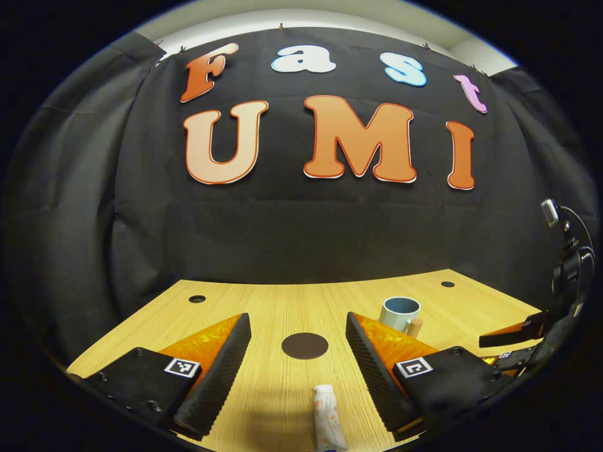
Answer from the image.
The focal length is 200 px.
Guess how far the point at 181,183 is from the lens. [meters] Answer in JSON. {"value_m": 0.624}
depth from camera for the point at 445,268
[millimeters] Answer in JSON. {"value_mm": 707}
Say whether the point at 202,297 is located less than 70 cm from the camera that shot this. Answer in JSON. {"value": true}
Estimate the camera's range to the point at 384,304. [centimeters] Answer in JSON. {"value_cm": 34.0}
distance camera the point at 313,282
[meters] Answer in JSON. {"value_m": 0.703}
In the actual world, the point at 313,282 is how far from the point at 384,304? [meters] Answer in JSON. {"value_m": 0.386}
